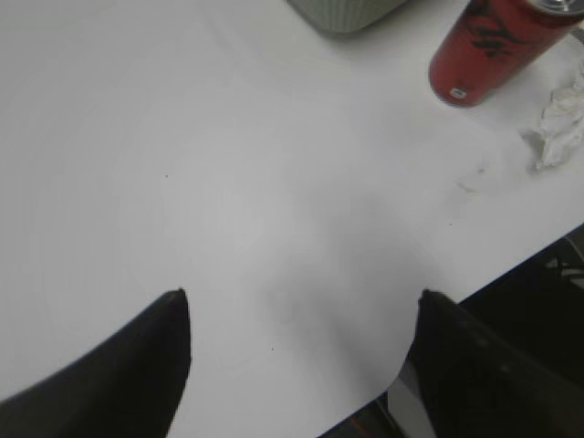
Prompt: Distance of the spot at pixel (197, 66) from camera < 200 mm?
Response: no

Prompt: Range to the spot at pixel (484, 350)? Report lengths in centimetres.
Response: 8.6 cm

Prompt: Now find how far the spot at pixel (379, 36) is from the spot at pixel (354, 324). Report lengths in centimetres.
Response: 22.6 cm

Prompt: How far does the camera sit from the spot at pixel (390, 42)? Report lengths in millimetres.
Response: 357 mm

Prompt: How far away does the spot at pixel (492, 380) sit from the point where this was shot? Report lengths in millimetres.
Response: 78 mm

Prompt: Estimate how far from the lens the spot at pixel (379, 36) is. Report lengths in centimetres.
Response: 35.8 cm

